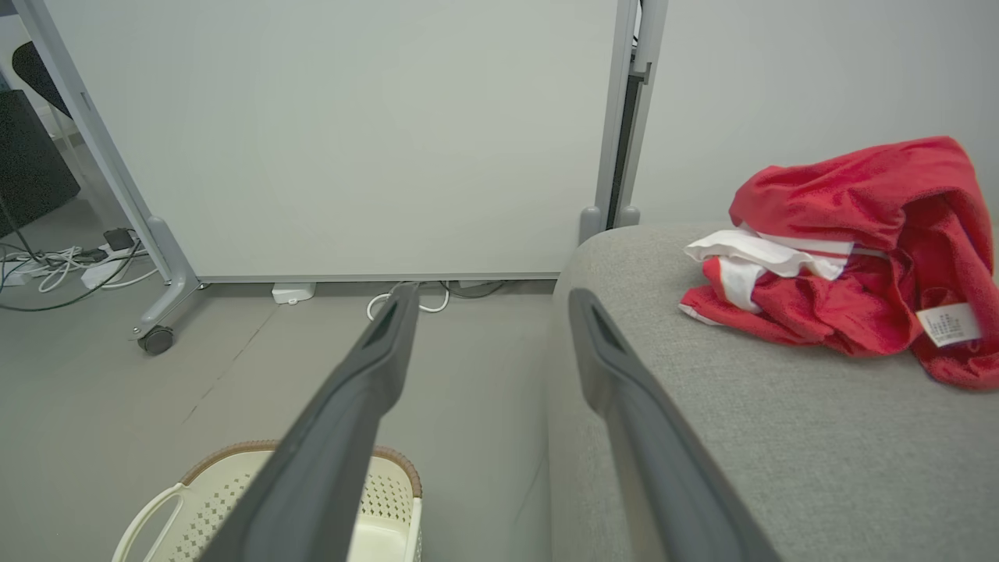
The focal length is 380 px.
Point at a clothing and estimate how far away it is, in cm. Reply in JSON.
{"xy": [876, 213], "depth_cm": 23.8}
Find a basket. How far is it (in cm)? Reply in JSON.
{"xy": [386, 539], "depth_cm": 49.1}
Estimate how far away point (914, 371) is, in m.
0.25
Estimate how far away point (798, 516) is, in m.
0.19
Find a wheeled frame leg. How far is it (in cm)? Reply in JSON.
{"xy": [154, 336], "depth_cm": 79.4}
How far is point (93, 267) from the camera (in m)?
1.09
